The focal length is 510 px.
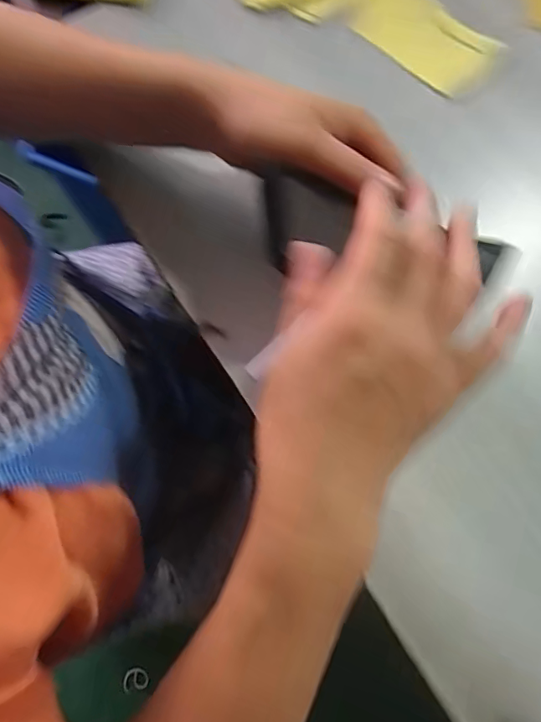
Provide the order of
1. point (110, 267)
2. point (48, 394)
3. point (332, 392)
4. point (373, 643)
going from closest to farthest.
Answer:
point (332, 392) → point (48, 394) → point (110, 267) → point (373, 643)

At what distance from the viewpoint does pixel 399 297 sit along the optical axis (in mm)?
219

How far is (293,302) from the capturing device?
0.796 feet

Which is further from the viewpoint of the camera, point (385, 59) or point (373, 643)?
point (373, 643)

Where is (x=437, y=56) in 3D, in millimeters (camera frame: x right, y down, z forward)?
(138, -252, 422)

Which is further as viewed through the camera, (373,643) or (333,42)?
(373,643)

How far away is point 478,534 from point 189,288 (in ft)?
0.830

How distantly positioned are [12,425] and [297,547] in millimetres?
138

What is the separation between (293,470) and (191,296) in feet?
0.603

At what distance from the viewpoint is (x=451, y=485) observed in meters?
0.343

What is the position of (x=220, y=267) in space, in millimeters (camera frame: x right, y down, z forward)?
(-36, -67, 362)

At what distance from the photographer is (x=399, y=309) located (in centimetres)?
21.9

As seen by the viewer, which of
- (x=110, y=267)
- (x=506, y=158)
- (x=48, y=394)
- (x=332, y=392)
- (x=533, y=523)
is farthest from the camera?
(x=110, y=267)

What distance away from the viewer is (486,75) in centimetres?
41.5

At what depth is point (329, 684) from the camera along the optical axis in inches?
42.35

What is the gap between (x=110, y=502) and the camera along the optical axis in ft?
0.909

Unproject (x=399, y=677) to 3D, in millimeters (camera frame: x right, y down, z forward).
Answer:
(255, 630, 1055)

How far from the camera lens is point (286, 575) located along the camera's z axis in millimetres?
214

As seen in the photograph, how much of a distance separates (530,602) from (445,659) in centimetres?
6.3

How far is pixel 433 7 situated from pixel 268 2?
0.141 meters

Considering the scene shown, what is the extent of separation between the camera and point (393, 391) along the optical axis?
0.220m

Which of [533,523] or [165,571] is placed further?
[165,571]

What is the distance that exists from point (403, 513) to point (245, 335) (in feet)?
0.511
